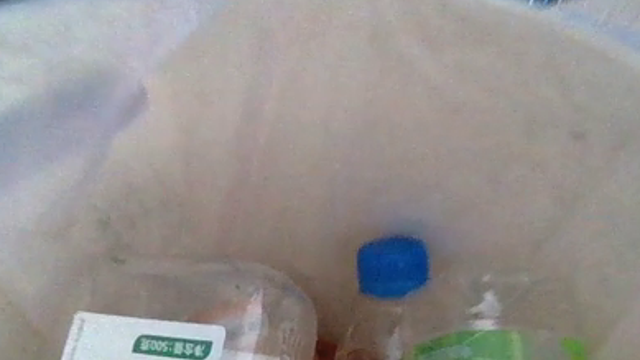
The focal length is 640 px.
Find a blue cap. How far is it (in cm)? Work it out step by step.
Position in the image: (394, 262)
Edges: (357, 267), (428, 267)
Size in the image = 428 − 357 = 71 px
Real size ≈ 3.0 cm
Depth = focal length × real size / size in the image = 640 × 3.0 / 71 = 27.0 cm
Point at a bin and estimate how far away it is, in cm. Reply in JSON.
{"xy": [357, 101], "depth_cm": 21.4}
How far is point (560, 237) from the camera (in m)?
0.220
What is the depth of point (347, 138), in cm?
22.9
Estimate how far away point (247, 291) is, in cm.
21.6
